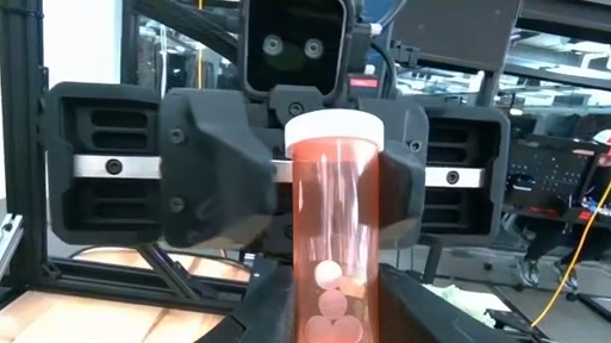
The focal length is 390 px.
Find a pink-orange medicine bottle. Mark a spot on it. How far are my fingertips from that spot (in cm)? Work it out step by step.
Where the fingertips would meet: at (337, 280), depth ≈ 10.9 cm
Pink-orange medicine bottle: at (335, 136), depth ≈ 10.1 cm
Forward = object depth - fingertip depth = 10.1 - 10.9 = -0.8 cm
Right of the fingertips ≈ -0.1 cm
Down from the fingertips ≈ -3.9 cm
Distance = √(forward² + right² + down²) = √((-0.8)² + (-0.1)² + (-3.9)²) = 4.0 cm
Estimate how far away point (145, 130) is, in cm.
16.5
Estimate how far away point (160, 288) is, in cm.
54.5
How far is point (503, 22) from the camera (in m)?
3.089
